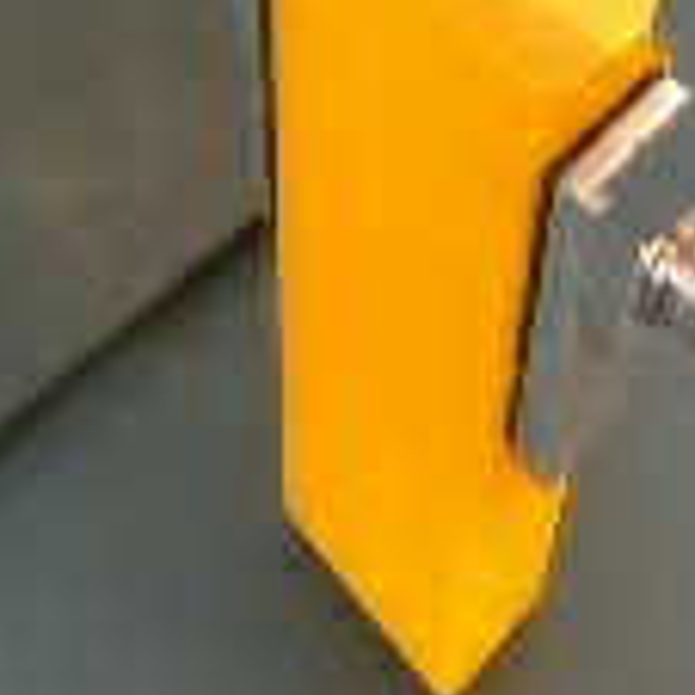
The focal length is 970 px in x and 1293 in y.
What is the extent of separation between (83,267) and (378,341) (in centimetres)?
9.6

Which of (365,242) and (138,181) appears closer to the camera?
(365,242)

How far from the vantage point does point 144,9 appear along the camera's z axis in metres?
0.23

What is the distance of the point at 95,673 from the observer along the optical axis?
18.3 cm

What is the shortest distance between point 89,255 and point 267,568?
0.07 m

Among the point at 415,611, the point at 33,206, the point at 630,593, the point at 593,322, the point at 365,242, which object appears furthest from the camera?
the point at 33,206

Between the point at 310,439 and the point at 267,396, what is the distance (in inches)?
2.01

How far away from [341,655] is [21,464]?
3.12 inches

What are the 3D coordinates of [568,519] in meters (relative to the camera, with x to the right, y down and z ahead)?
(0.047, 0.028, 0.203)

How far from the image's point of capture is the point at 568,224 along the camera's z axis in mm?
114

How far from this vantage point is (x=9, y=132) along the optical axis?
0.695 ft

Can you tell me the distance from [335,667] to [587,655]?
1.95 inches

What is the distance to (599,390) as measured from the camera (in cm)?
13.3

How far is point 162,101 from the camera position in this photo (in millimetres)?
231

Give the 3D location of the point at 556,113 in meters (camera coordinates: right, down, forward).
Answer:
(0.023, -0.019, 0.109)

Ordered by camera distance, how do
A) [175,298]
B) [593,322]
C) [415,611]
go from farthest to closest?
[175,298], [415,611], [593,322]

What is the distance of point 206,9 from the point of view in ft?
0.78

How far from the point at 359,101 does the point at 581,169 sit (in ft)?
0.11

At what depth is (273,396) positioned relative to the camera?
22.2cm

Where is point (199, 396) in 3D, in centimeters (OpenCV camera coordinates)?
(-3.4, 0.9, 22.2)

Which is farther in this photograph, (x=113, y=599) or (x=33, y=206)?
(x=33, y=206)

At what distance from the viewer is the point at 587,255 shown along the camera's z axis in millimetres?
115
